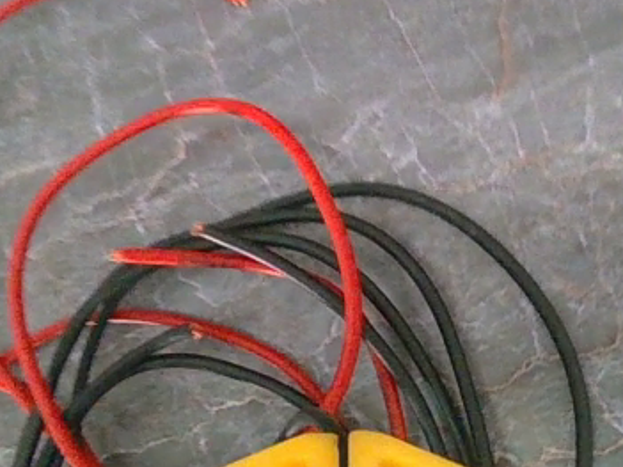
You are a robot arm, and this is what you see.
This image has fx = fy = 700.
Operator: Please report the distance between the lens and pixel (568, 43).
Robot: 14.1 cm
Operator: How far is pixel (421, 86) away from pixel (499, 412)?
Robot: 7.2 cm
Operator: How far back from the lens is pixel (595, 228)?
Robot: 13.8 cm
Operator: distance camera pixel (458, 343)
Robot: 14.3 cm
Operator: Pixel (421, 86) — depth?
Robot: 15.2 cm
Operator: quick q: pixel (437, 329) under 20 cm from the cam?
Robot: yes
